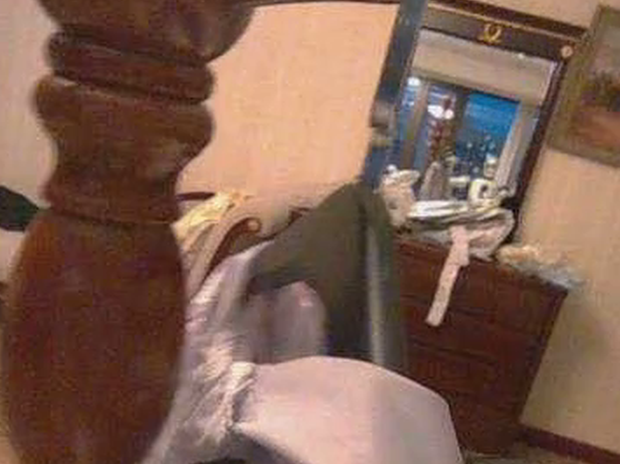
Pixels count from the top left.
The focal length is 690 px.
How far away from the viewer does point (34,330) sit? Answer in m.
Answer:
0.29 m
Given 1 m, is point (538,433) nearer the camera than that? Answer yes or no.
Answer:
no
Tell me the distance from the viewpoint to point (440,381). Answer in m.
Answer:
2.89 m
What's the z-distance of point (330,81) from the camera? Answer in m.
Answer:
3.34 m
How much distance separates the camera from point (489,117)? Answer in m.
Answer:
3.20 m
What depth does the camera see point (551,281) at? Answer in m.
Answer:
2.78 m
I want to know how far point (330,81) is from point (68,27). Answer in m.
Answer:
3.14 m
